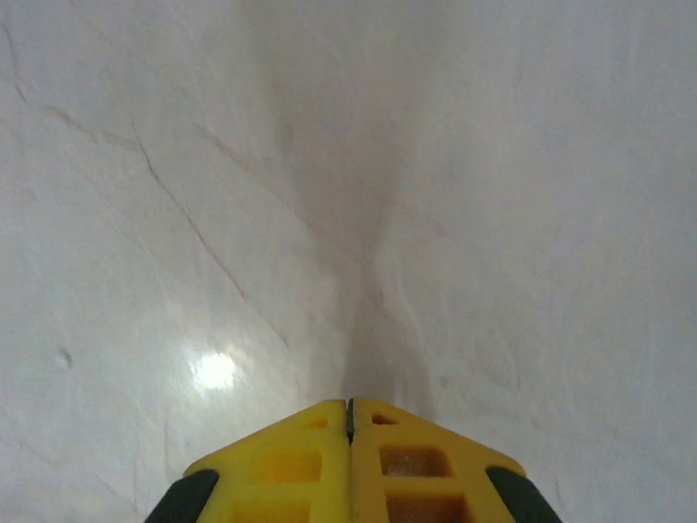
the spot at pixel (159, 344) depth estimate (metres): 0.110
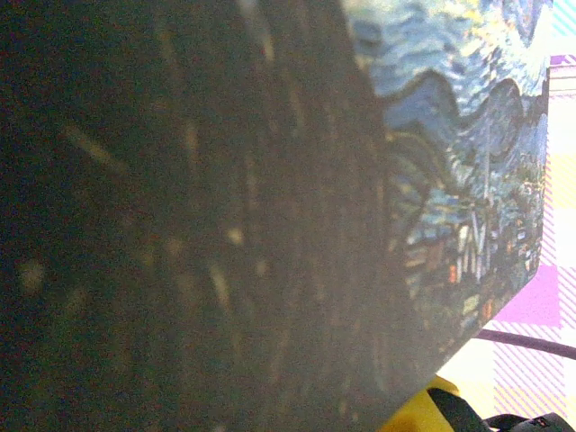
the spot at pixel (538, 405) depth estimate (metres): 0.488
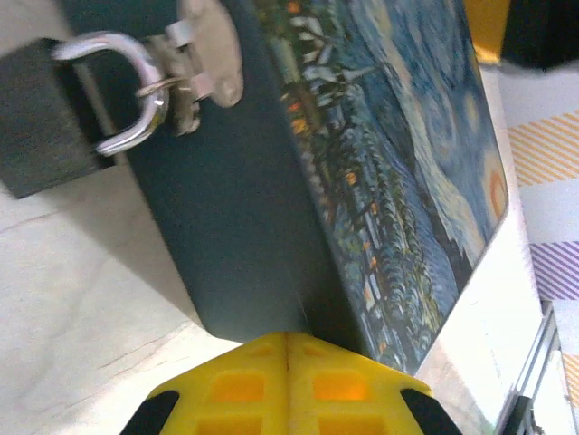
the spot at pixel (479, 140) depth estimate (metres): 0.139
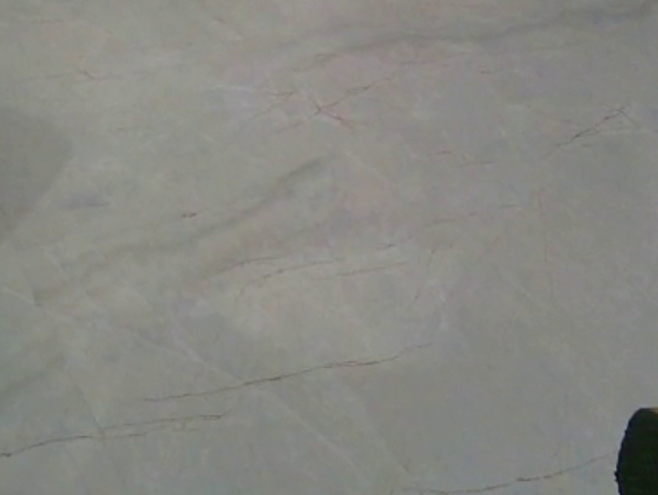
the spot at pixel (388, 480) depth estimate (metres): 0.162
